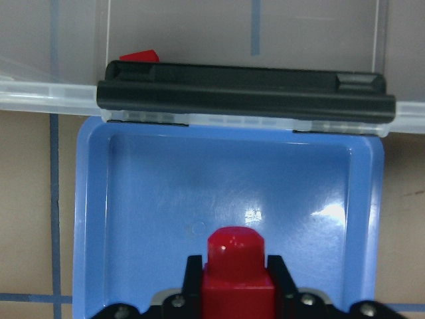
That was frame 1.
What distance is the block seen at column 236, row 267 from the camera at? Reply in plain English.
The camera depth at the block seen at column 236, row 267 is 0.136 m.
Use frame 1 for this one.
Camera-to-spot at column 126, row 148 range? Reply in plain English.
The spot at column 126, row 148 appears at a camera distance of 0.364 m.
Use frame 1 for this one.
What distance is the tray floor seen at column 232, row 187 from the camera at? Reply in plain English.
The tray floor seen at column 232, row 187 is at a depth of 0.363 m.
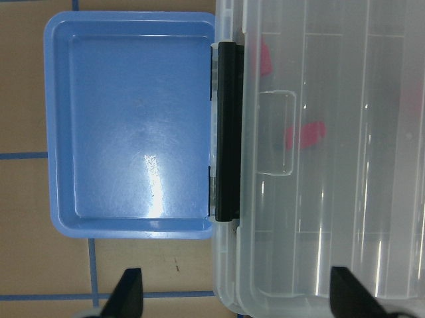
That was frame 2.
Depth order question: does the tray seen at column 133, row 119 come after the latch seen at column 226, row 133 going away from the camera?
yes
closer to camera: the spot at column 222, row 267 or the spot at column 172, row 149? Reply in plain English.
Out of the spot at column 222, row 267 and the spot at column 172, row 149, closest to the camera is the spot at column 222, row 267.
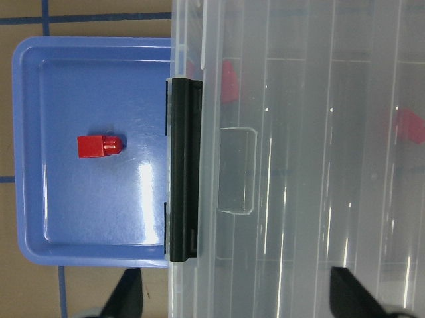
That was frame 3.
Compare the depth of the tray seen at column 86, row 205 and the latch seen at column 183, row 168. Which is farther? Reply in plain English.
Looking at the tray seen at column 86, row 205 and the latch seen at column 183, row 168, the one further back is the tray.
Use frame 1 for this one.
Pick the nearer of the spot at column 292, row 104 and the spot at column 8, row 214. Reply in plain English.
When the spot at column 292, row 104 and the spot at column 8, row 214 are compared by distance to the camera, the closer is the spot at column 292, row 104.
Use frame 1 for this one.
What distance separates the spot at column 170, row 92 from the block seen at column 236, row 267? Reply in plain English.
Straight-line distance, the spot at column 170, row 92 to the block seen at column 236, row 267: 0.110 m.
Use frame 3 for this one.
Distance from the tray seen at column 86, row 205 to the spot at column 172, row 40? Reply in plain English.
The tray seen at column 86, row 205 lies at a distance from the spot at column 172, row 40 of about 0.306 m.
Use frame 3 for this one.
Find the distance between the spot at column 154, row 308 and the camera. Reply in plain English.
The distance from the camera to the spot at column 154, row 308 is 0.493 m.
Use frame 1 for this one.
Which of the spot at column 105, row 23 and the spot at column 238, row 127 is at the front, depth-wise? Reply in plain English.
Of the spot at column 238, row 127 and the spot at column 105, row 23, the one nearer the lens is the spot at column 238, row 127.
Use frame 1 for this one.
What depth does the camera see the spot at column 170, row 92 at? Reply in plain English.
From the lens, the spot at column 170, row 92 is about 0.188 m away.
